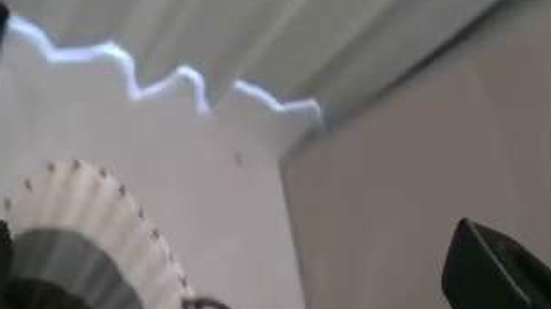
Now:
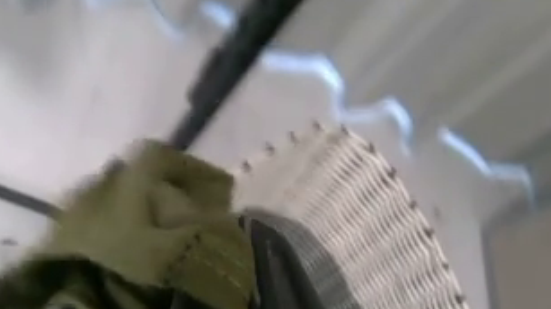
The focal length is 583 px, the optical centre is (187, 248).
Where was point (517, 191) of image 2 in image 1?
[310, 120]
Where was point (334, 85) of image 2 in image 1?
[127, 65]
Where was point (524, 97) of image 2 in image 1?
[289, 48]
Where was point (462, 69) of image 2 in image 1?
[228, 34]
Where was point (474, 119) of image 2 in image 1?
[256, 70]
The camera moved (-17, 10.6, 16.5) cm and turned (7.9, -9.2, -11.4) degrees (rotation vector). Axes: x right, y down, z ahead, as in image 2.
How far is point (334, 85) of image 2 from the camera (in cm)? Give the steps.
Match in image 1: (127, 65)
Lens distortion: small
With the camera's turn undone = (127, 65) rotated by (-7.9, 9.2, 11.4) degrees = (249, 151)
Disparity in x = 249 − 334 = -85 px
Pixels from centre = 249 − 187 = 62 px
Depth = (focal length × move right − pixels from centre × move ahead) ÷ disparity = (583 × (-17) − 62 × 16.5) ÷ (-85) = (-9911 − 1023) ÷ (-85) = -10934 ÷ (-85) = 128.6 cm
